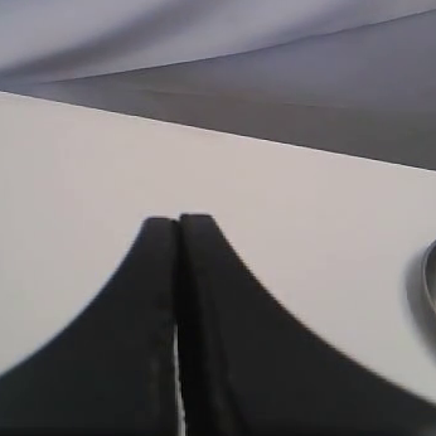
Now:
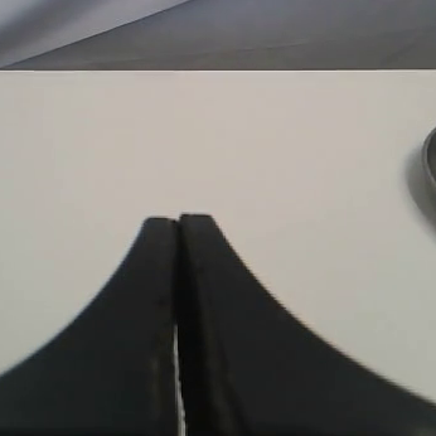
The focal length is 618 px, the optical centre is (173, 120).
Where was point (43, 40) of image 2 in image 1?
[106, 64]
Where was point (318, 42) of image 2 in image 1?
[354, 108]
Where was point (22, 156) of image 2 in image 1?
[90, 198]
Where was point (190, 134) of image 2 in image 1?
[231, 201]
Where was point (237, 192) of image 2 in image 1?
[263, 266]
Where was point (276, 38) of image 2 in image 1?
[316, 98]
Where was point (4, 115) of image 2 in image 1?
[77, 153]
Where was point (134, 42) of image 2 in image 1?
[187, 79]
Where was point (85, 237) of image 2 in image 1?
hidden
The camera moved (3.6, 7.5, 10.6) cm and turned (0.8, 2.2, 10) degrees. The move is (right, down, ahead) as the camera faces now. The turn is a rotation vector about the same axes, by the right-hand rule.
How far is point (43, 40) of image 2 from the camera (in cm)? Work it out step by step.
Match in image 1: (106, 64)
Lens distortion: small
Corrected for the turn = (106, 64) rotated by (-0.8, -2.2, -10) degrees = (74, 87)
Disparity in y = 87 − 40 = 47 px
Pixels from centre = 87 − 120 = -33 px
Depth = (focal length × move down − pixels from centre × move ahead) ÷ disparity = (618 × 7.5 − (-33) × 10.6) ÷ 47 = (4635 − (-349.8)) ÷ 47 = 4984.8 ÷ 47 = 106.1 cm
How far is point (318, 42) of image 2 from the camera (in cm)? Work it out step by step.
Match in image 1: (354, 108)
Lens distortion: small
Corrected for the turn = (354, 108) rotated by (-0.8, -2.2, -10) degrees = (325, 88)
Disparity in y = 88 − 42 = 46 px
Pixels from centre = 88 − 120 = -32 px
Depth = (focal length × move down − pixels from centre × move ahead) ÷ disparity = (618 × 7.5 − (-32) × 10.6) ÷ 46 = (4635 − (-339.2)) ÷ 46 = 4974.2 ÷ 46 = 108.1 cm
